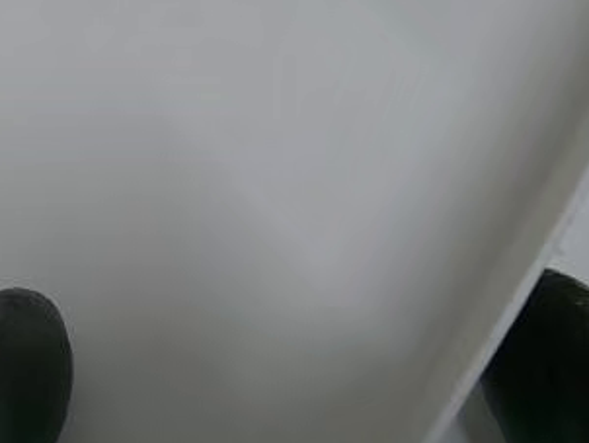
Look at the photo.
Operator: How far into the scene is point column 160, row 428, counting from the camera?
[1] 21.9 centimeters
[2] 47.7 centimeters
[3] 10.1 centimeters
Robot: [3] 10.1 centimeters
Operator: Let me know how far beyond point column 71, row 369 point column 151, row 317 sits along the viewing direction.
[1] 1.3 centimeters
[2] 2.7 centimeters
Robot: [2] 2.7 centimeters
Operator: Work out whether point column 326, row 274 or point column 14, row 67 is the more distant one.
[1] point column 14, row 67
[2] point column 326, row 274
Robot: [1] point column 14, row 67
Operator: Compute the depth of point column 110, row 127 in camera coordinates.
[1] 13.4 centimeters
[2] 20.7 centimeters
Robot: [1] 13.4 centimeters
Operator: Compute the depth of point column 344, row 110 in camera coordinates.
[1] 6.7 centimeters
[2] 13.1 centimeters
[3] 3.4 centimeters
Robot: [2] 13.1 centimeters
